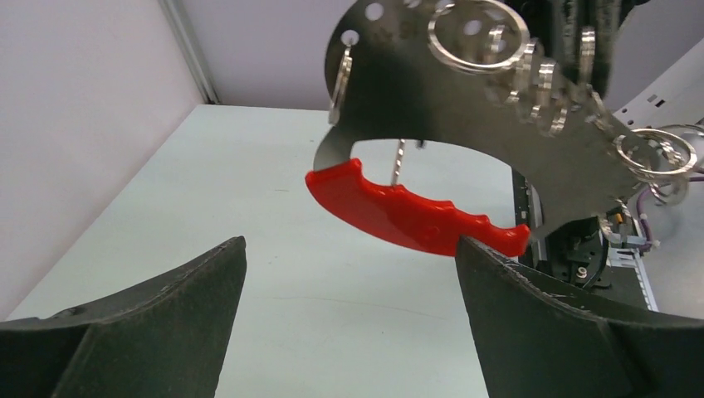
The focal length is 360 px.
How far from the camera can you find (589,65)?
0.361ft

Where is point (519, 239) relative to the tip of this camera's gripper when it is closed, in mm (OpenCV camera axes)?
(77, -1, 13)

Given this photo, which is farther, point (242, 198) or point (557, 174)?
point (242, 198)

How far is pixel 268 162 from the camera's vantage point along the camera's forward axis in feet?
2.25

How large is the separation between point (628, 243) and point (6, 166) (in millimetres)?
872

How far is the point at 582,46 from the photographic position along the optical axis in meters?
0.11

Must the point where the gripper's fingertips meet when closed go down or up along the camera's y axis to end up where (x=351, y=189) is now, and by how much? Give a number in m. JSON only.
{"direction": "up", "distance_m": 0.022}

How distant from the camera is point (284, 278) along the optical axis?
0.51 metres

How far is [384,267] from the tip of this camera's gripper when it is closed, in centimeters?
37.2

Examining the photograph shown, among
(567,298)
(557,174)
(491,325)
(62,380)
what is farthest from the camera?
(557,174)

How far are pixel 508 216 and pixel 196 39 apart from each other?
74.6 centimetres

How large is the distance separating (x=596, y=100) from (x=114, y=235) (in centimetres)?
68.5

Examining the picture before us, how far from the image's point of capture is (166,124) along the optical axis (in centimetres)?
77.0

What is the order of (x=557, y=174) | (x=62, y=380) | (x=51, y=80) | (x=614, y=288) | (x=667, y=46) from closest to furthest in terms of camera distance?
(x=62, y=380)
(x=557, y=174)
(x=614, y=288)
(x=51, y=80)
(x=667, y=46)

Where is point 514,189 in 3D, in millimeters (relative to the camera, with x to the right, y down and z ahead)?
(264, -16, 589)

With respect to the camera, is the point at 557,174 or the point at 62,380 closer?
the point at 62,380

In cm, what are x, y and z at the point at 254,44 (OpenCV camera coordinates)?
(-21.7, -33.6, 77.1)

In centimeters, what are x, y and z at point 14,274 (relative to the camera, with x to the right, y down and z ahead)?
(-49.6, 11.0, 51.7)

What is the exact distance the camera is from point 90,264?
21.93 inches

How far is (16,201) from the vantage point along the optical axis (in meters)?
0.51

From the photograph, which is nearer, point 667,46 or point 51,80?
point 51,80

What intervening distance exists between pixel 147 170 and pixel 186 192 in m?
0.12

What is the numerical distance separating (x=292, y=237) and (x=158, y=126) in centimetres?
42.7

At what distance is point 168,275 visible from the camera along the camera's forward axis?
0.10 metres

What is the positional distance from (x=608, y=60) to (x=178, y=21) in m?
0.85

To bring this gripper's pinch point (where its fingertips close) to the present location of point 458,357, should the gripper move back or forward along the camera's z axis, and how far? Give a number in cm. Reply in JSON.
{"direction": "forward", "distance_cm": 27.0}

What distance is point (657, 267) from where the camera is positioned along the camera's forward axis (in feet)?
1.53
